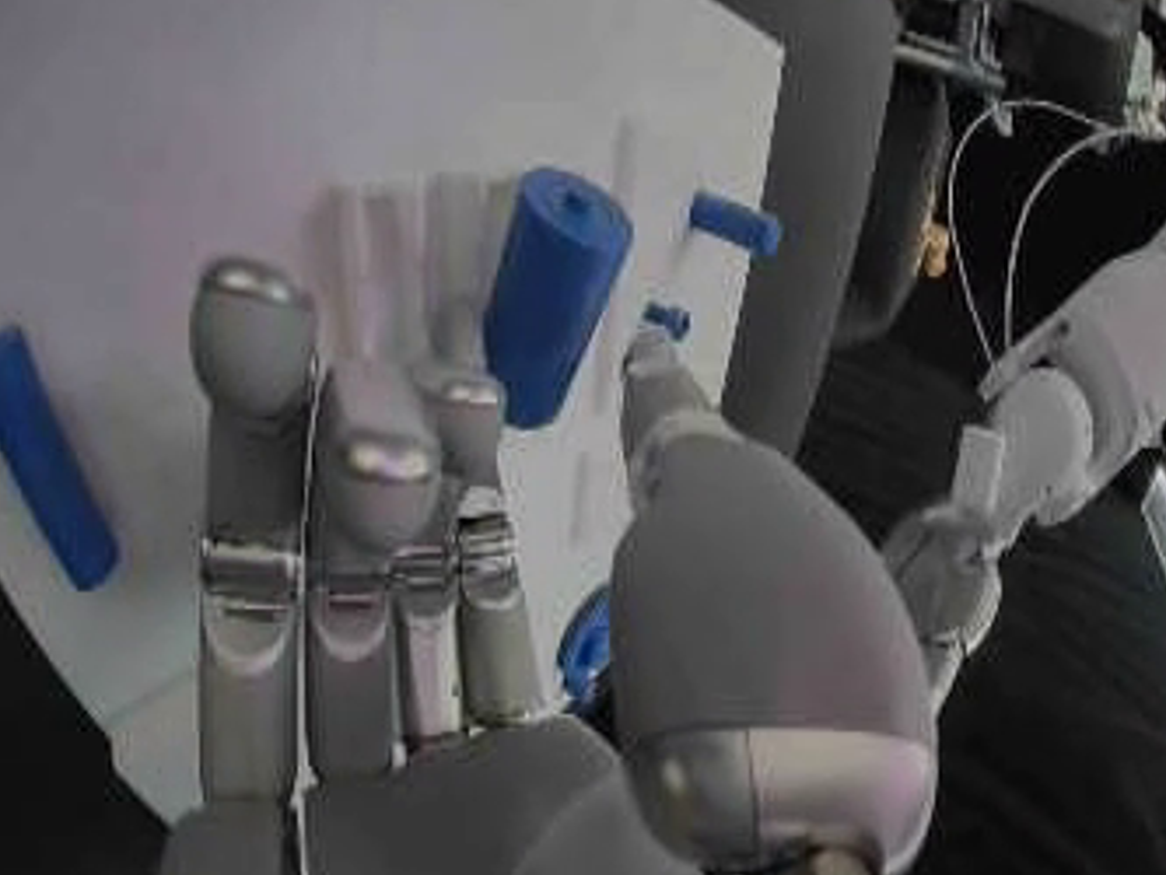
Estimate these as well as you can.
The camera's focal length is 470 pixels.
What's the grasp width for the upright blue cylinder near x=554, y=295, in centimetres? Approximately 3.1 cm
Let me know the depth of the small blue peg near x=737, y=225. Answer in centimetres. Approximately 19.0 cm
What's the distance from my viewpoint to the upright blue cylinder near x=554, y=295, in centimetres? Approximately 12.4 cm
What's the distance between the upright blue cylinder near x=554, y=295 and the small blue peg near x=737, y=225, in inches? Approximately 4.6 in
